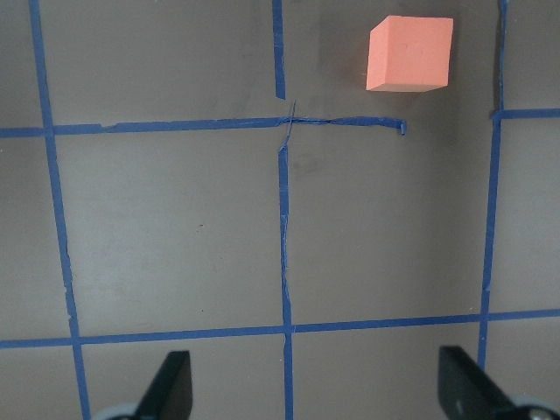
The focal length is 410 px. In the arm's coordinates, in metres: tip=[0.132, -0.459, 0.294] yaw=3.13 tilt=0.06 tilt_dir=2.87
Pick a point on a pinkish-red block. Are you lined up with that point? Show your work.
Pinkish-red block: pixel (409, 47)
Going straight down, the gripper lands at: (279, 231)
Offset right in the picture ≈ 0.119 m
Offset up in the picture ≈ 0.178 m
Picture right, in the arm's axes = (cos(yaw), sin(yaw)) = (cos(3.13), sin(3.13)) = (-1.000, 0.012)
Picture up, in the arm's axes = (-sin(yaw), cos(yaw)) = (-0.012, -1.000)
Move = offset right × picture right + offset up × picture up = 0.119 × (-1.000, 0.012) + 0.178 × (-0.012, -1.000) = (-0.121, -0.177) m
Goal = tip + move = (0.132, -0.459) + (-0.121, -0.177) = (0.011, -0.636) m
Distance to move = √((-0.121)² + (-0.177)²) = 0.214 m
Lined up (within 0.02 m)? 0.214 ≥ 0.02, so no
